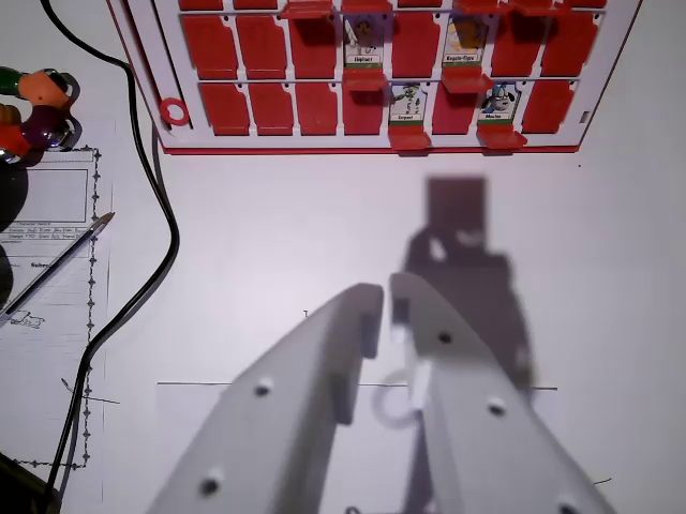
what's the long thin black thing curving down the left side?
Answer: a cable
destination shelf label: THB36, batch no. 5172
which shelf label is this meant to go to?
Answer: THB36
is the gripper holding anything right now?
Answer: no, nothing
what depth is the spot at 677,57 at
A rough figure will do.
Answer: I'd say 11in.
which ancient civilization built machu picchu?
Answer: the inca
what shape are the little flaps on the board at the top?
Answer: rectangular
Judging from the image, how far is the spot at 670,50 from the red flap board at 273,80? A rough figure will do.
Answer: Somewhere around 12in.
